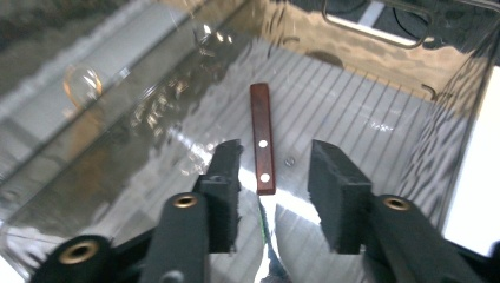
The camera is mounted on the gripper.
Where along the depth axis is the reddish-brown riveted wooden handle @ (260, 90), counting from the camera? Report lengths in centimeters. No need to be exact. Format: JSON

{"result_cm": 22}

